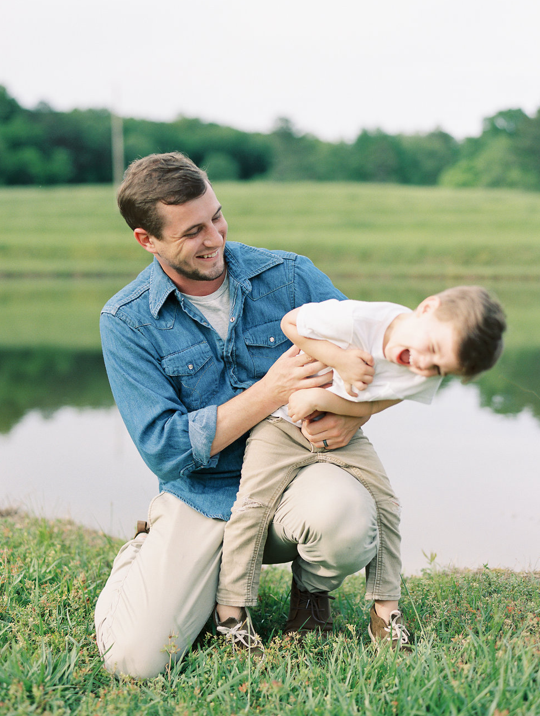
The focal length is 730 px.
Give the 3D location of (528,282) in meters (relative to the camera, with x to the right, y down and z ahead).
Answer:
(7.05, -2.07, 19.88)

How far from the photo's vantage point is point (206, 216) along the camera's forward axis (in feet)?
8.35

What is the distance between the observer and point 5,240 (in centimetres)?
2630

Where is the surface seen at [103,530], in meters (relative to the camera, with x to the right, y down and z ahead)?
(-0.81, 0.84, 3.56)

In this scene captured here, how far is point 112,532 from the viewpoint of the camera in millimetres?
3807

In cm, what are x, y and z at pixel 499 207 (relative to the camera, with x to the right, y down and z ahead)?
(906, -596, 2882)

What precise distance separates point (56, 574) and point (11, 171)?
4309 cm

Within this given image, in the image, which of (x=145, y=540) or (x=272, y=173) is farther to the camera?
(x=272, y=173)

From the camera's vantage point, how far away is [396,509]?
8.11 feet

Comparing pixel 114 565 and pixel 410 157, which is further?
pixel 410 157

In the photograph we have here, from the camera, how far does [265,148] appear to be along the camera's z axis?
158 ft

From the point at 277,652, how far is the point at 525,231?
25052 millimetres

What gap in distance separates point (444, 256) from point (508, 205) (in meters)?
8.51

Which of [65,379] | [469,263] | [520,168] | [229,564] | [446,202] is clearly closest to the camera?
[229,564]

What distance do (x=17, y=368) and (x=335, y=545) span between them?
24.0ft

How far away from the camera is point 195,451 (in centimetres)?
246

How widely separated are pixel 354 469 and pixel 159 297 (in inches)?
36.6

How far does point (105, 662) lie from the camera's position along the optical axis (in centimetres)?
224

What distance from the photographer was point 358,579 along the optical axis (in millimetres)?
3226

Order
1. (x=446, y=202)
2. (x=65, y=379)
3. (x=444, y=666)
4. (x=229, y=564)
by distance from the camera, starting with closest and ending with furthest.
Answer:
(x=444, y=666)
(x=229, y=564)
(x=65, y=379)
(x=446, y=202)

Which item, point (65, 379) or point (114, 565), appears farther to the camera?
point (65, 379)

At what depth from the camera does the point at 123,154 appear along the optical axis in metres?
43.9

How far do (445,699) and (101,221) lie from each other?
28.3 metres
